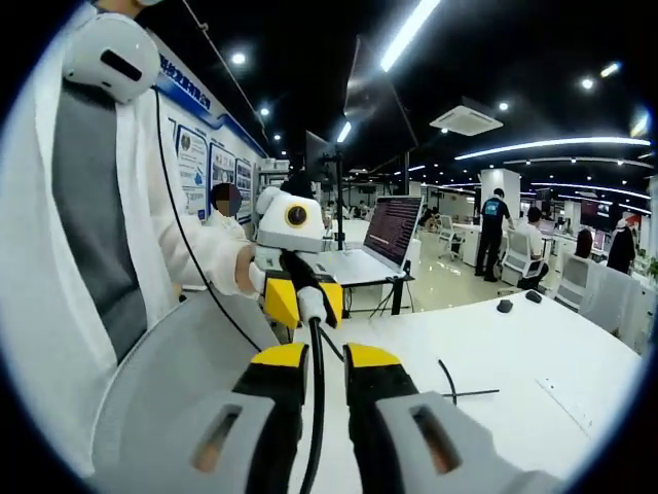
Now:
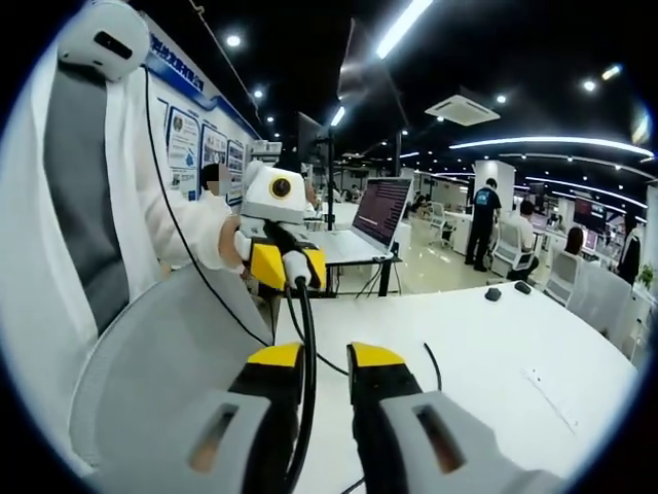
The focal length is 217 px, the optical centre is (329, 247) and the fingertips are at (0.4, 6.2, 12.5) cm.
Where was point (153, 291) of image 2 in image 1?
[170, 318]
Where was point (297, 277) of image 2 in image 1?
[311, 317]
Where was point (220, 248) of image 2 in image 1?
[236, 276]
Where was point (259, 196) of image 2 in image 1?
[274, 224]
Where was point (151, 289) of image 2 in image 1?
[168, 316]
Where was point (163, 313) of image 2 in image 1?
[181, 339]
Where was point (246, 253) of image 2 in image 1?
[260, 287]
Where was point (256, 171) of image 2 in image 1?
[271, 199]
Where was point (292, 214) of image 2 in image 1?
[308, 242]
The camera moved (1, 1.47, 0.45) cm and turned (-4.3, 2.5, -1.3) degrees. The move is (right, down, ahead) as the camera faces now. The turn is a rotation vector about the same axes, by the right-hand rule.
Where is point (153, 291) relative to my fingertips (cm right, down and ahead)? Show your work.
Same point in image 1: (170, 318)
Lens distortion: too large to triangulate
Depth: about 21.2 cm
Right of the camera: about -23.1 cm
Down from the camera: about 5.8 cm
Offset = (right, down, depth) - fingertips = (-23.1, 5.8, 21.2) - (0.4, 6.2, 12.5) = (-23.5, -0.4, 8.7) cm
Between the fingers? no
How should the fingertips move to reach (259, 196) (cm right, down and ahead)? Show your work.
Same point in image 1: (274, 224)
Lens distortion: too large to triangulate
Depth: about 23.9 cm
Right of the camera: about -8.1 cm
Down from the camera: about -6.0 cm
Offset = (right, down, depth) - fingertips = (-8.1, -6.0, 23.9) - (0.4, 6.2, 12.5) = (-8.5, -12.2, 11.4) cm
Between the fingers? no
